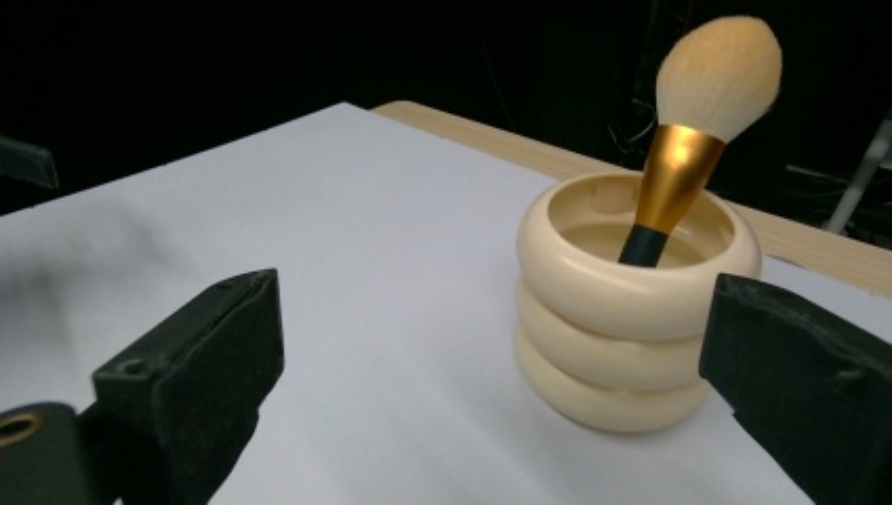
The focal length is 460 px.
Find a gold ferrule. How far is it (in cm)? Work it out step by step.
Position in the image: (686, 150)
Endpoints: (659, 231), (693, 129)
Size in pixels = √((693 − 659)² + (231 − 129)²) = 108 px
Actual size ≈ 4.6 cm
Distance from the camera = focal length × actual size ÷ size in pixels = 460 × 4.6 ÷ 108 = 19.6 cm
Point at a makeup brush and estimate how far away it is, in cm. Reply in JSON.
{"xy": [720, 68], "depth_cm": 18.9}
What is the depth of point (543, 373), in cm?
22.4
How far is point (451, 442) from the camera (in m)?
0.226
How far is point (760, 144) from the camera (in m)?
1.315
